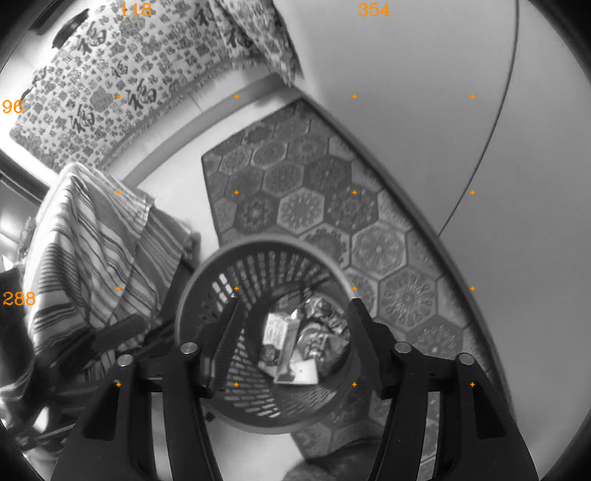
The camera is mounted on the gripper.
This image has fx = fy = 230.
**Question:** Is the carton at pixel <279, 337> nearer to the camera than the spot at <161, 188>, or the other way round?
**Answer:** The carton at pixel <279, 337>

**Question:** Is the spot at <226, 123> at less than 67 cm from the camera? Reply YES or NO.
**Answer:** NO

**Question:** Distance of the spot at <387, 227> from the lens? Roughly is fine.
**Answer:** Approx. 50 cm

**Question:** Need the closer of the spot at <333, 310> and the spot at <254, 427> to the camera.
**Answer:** The spot at <254, 427>

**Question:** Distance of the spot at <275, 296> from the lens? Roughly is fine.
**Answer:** Approx. 47 cm

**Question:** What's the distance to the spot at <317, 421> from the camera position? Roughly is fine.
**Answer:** Approx. 19 cm

